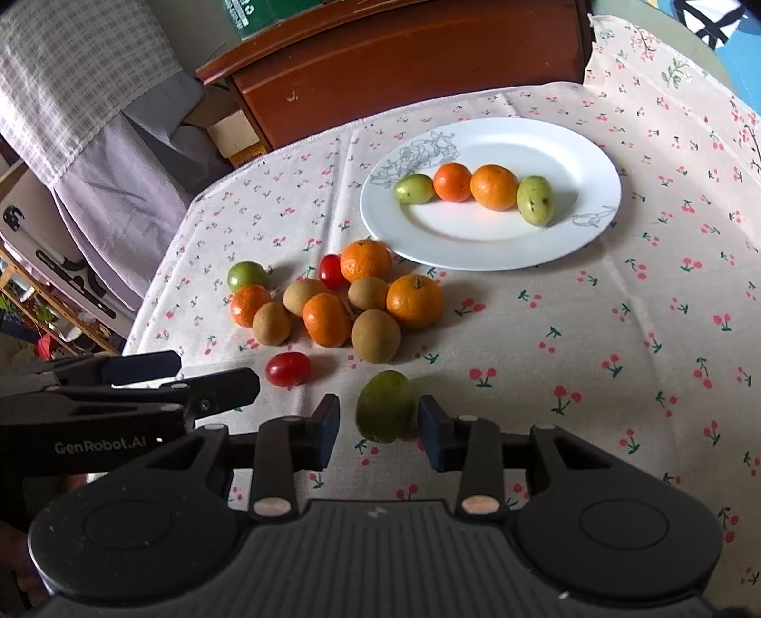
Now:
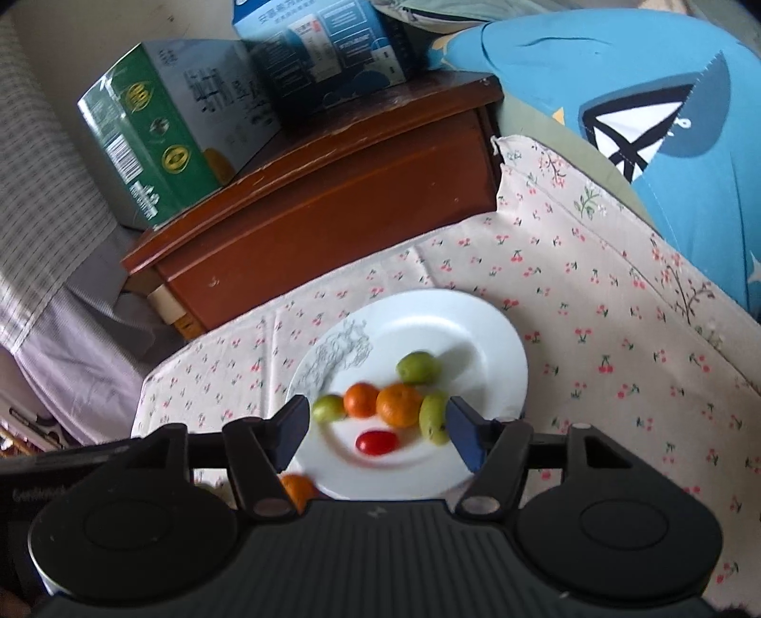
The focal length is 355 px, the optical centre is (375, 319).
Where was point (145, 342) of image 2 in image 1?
[198, 174]
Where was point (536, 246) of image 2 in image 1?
[620, 114]
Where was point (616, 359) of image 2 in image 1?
[696, 205]
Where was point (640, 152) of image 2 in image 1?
[722, 29]
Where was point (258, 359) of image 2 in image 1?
[330, 166]
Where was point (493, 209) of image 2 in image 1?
[580, 82]
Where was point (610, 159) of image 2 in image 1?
[696, 34]
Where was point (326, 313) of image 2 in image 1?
[408, 132]
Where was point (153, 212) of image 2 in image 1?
[245, 22]
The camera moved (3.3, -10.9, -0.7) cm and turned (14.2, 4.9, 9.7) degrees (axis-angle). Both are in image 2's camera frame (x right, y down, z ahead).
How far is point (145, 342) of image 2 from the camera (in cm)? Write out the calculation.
In image 1: (198, 174)
Lens distortion: too large to triangulate
Depth by eye: about 57.9 cm
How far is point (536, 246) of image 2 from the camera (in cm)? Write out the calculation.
In image 1: (620, 114)
Lens distortion: too large to triangulate
Depth by eye: about 34.3 cm
